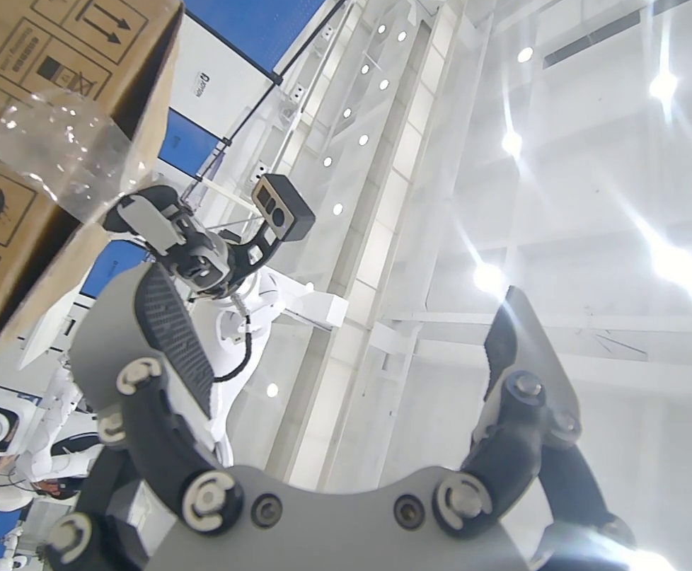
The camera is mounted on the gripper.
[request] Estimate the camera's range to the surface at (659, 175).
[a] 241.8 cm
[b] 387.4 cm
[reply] b
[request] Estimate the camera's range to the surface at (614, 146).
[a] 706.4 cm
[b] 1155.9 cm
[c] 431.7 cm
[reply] c
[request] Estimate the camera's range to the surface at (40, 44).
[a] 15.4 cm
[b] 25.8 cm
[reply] a
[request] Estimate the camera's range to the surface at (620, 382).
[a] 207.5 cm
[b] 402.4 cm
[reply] b
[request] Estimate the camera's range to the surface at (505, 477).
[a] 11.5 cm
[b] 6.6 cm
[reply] b
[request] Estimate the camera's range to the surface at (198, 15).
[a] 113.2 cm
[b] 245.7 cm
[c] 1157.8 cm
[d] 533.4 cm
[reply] b
